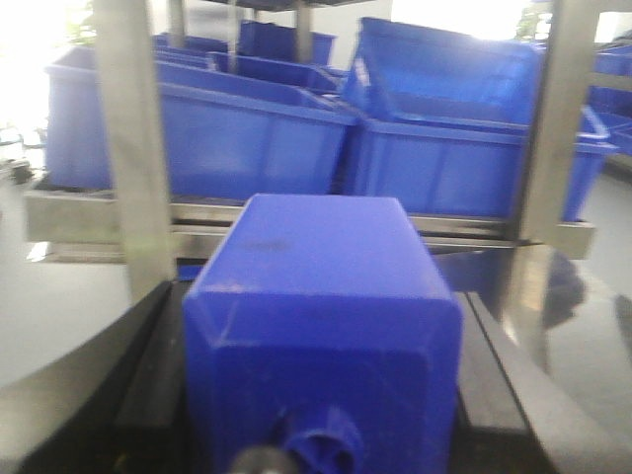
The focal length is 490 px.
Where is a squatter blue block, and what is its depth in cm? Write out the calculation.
Location: (323, 315)
Opposite edges: (186, 334), (460, 334)
Span in the image = 460 - 186 = 274 px
True span ~ 4.2 cm
Depth = focal length * true span / span in the image = 490 * 4.2 / 274 = 7.5 cm
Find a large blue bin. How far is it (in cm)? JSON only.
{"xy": [244, 137], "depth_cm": 75.0}
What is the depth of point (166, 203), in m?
0.638
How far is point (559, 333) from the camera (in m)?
0.583
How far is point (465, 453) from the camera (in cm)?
7.5
